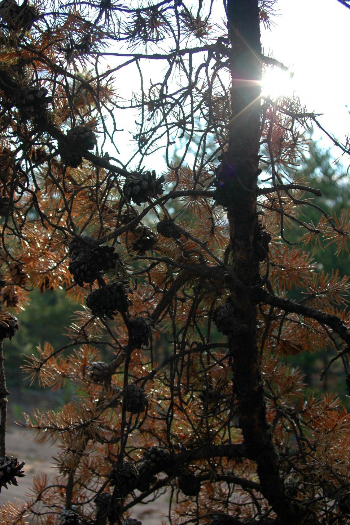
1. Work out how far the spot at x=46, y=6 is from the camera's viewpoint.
0.861 m
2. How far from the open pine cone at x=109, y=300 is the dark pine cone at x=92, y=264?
0.041 m
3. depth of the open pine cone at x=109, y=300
0.685 m
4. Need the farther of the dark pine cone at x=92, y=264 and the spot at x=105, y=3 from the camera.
the spot at x=105, y=3
